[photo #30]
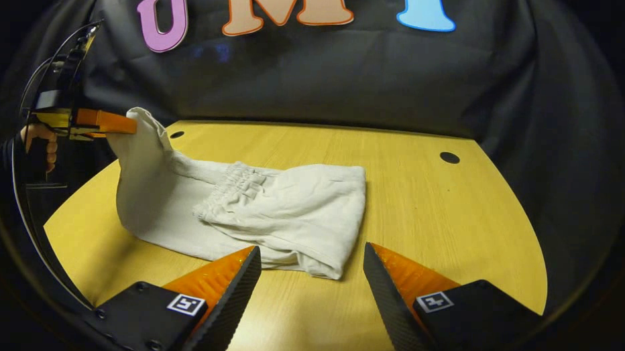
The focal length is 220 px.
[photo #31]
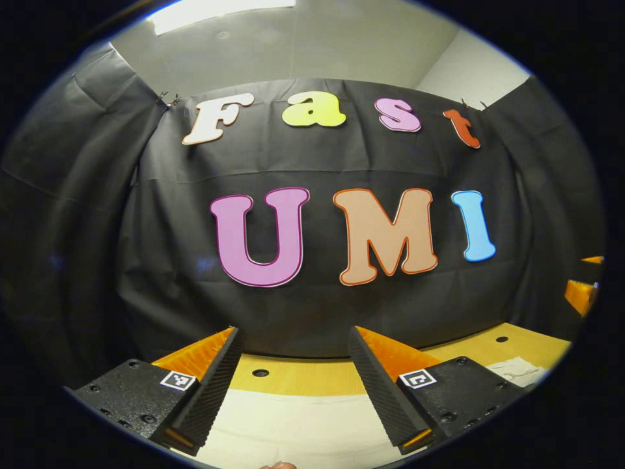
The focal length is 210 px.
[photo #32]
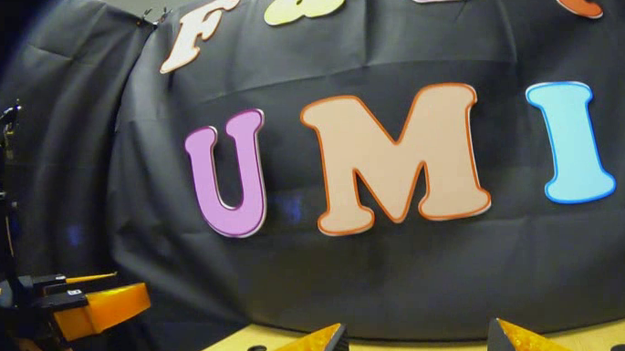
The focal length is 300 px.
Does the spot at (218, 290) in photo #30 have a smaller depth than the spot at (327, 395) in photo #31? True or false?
True
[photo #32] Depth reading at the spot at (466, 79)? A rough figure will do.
About 405 millimetres
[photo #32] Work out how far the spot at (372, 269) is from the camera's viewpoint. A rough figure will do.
About 499 millimetres
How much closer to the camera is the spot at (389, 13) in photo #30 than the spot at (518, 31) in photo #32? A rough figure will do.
67 millimetres
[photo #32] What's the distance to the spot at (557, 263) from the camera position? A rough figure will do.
About 330 millimetres
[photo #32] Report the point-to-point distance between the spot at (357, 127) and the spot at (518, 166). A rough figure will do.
About 276 millimetres
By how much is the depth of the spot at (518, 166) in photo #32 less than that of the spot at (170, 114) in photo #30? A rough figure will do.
226 millimetres
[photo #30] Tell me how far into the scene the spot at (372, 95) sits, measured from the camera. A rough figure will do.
About 464 millimetres
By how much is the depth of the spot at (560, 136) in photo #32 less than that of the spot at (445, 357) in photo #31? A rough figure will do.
138 millimetres
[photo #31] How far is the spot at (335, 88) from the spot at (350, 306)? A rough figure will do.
About 1071 millimetres
